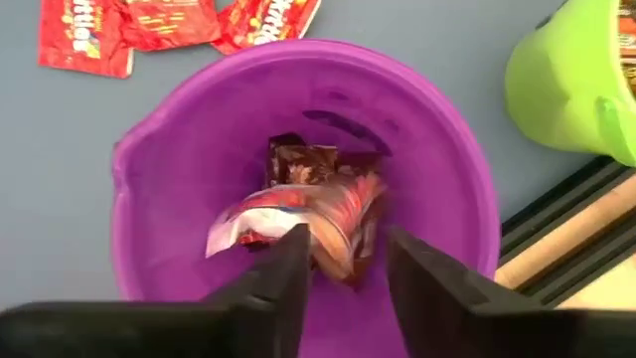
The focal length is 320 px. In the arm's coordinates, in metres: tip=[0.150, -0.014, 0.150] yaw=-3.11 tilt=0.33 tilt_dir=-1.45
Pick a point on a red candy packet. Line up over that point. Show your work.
Red candy packet: at (84, 46)
Where the gripper would land: (338, 196)
Gap right in the picture ≈ -0.202 m
Gap up in the picture ≈ 0.118 m
Picture right, in the arm's axes = (cos(yaw), sin(yaw)) = (cos(-3.11), sin(-3.11)) = (-1.000, -0.032)
Picture up, in the arm's axes = (-sin(yaw), cos(yaw)) = (0.032, -1.000)
Move = gap right · picture right + gap up · picture up = -0.202 · (-1.000, -0.032) + 0.118 · (0.032, -1.000) = (0.206, -0.112) m
Goal = tip + move = (0.150, -0.014) + (0.206, -0.112) = (0.356, -0.126) m
Distance to move = √(0.206² + (-0.112)²) = 0.234 m
Lined up before moving (within 0.02 m)? 0.234 ≥ 0.02, so no
